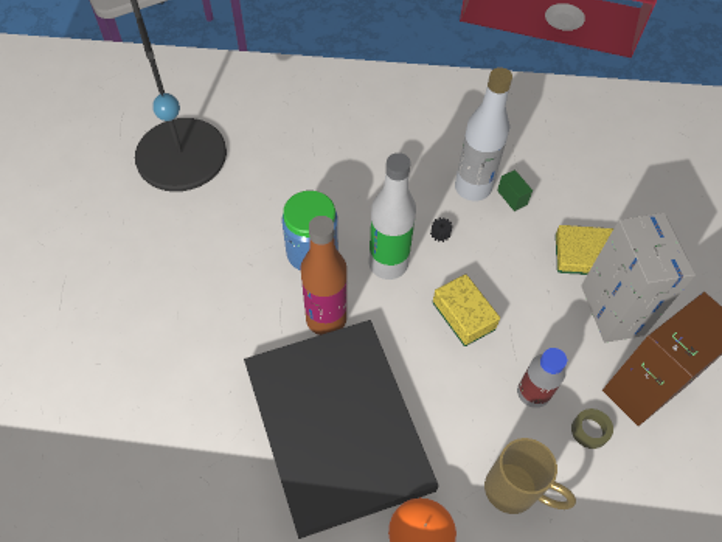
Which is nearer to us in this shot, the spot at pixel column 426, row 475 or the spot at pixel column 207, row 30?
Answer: spot at pixel column 426, row 475
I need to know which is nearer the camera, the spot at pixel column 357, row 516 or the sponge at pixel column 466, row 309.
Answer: spot at pixel column 357, row 516
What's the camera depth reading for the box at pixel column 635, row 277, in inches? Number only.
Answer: 35.8
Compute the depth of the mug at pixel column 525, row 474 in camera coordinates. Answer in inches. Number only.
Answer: 36.2
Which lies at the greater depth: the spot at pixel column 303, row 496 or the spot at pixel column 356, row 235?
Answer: spot at pixel column 356, row 235
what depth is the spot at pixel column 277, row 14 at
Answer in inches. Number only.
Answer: 106.9
